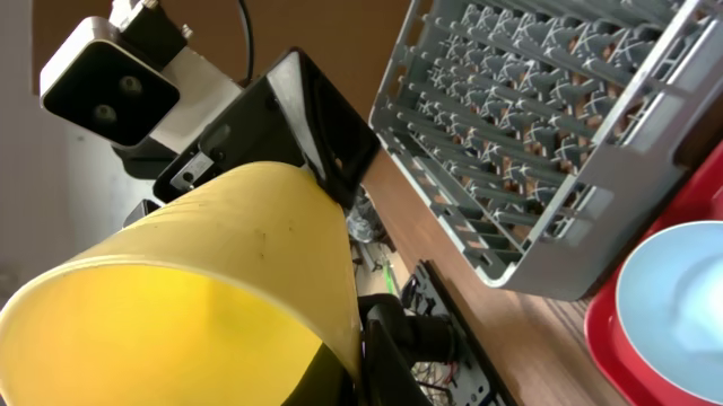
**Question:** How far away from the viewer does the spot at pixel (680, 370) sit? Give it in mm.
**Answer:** 265 mm

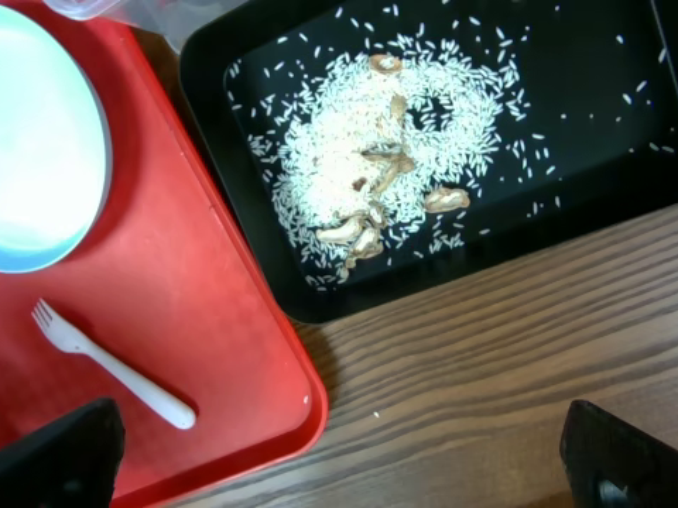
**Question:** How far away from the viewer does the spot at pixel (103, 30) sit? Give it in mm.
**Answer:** 309 mm

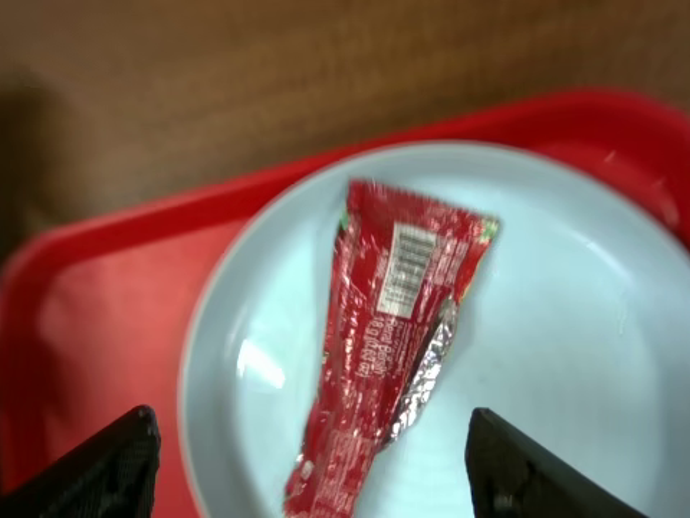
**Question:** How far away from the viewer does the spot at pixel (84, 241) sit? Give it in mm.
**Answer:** 199 mm

